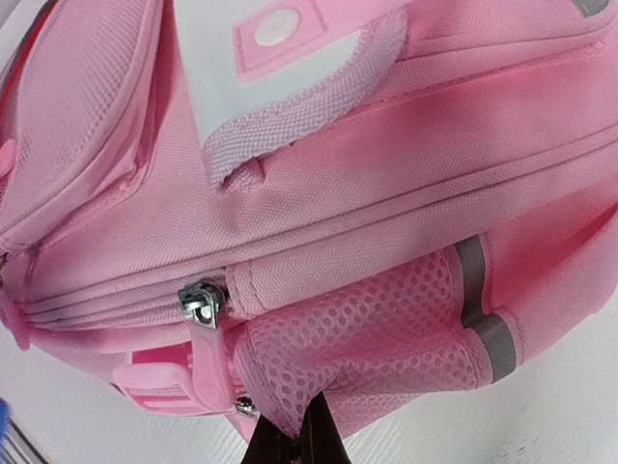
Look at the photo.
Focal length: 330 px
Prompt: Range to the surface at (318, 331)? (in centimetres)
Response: 9.1 cm

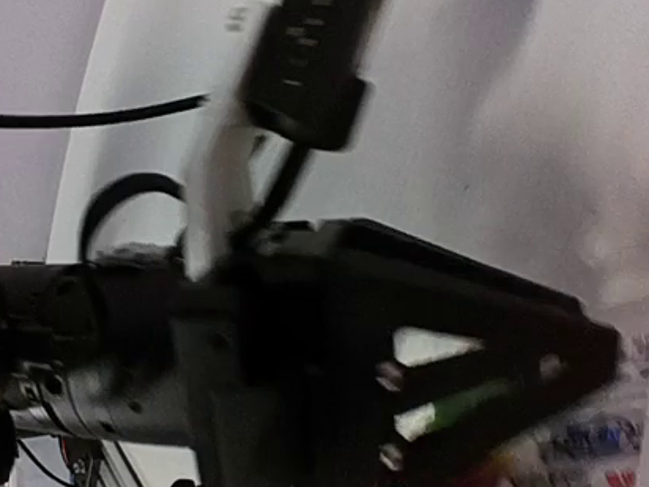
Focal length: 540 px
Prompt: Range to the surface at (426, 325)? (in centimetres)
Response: 11.3 cm

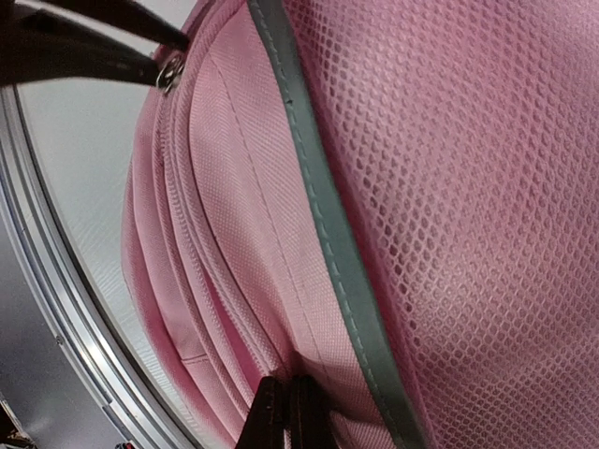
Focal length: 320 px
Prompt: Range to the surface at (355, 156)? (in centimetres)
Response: 7.0 cm

